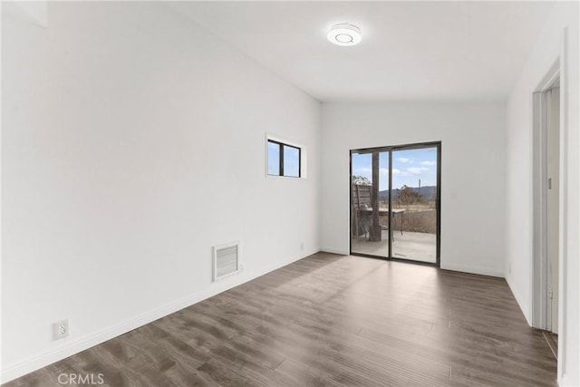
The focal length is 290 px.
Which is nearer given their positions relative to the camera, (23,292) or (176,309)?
(23,292)

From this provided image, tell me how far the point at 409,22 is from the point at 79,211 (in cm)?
314

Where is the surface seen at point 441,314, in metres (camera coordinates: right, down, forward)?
(1.50, 1.19, 2.85)

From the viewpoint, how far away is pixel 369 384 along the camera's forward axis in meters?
1.82

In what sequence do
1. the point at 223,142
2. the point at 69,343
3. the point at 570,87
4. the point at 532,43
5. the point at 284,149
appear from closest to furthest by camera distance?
the point at 570,87, the point at 69,343, the point at 532,43, the point at 223,142, the point at 284,149

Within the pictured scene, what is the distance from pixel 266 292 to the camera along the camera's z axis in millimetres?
3486

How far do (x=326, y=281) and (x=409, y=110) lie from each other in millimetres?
3068

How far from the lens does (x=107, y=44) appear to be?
94.8 inches

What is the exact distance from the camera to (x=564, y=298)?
175 centimetres

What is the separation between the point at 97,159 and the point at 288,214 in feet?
9.71

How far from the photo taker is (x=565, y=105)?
1.77 meters

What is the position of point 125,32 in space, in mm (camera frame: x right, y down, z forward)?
(-1440, -1412, 2535)

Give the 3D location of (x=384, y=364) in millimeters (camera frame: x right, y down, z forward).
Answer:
(662, 1197, 2023)

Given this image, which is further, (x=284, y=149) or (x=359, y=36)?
(x=284, y=149)

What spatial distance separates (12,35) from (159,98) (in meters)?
1.06

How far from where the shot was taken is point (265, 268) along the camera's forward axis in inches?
167

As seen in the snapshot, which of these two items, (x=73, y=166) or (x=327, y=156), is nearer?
(x=73, y=166)

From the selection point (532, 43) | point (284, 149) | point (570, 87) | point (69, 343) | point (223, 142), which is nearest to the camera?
point (570, 87)

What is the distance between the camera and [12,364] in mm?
1900

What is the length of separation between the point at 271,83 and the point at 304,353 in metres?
3.58

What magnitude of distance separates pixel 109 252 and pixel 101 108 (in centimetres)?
119

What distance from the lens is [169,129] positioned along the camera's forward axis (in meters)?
2.90

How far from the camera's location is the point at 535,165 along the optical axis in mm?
2559
